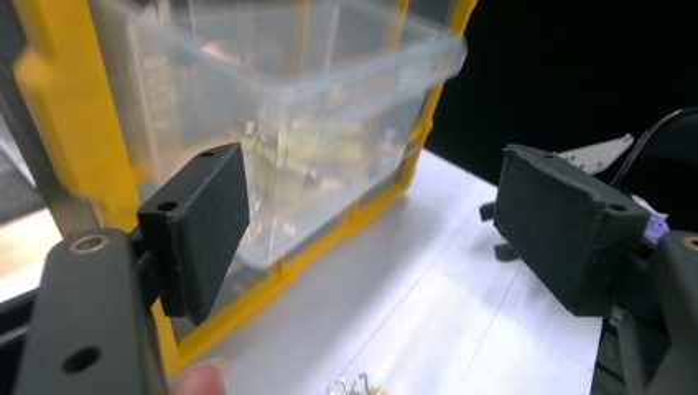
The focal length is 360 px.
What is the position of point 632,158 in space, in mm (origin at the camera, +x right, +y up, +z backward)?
(761, 104, -950)

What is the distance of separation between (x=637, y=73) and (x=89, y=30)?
1311mm

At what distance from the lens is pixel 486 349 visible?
0.379 metres

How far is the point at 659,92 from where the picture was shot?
1.004 m

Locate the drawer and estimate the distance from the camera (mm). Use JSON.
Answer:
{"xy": [313, 106], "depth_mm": 98}

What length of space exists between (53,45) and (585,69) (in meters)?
1.310

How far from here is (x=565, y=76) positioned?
1120 millimetres

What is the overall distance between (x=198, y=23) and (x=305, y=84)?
3.08 inches

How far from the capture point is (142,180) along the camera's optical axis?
172 millimetres

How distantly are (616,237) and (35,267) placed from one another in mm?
466

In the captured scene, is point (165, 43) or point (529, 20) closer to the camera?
point (165, 43)

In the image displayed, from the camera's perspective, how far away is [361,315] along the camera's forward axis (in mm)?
381

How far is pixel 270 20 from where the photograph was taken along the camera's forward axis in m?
0.164

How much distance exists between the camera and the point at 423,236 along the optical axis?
1.624ft

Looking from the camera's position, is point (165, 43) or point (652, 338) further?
point (165, 43)

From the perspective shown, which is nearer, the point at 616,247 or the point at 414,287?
the point at 616,247

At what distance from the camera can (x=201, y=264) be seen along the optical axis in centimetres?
8.0

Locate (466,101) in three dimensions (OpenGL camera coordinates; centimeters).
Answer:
(44.0, 36.1, -133.3)
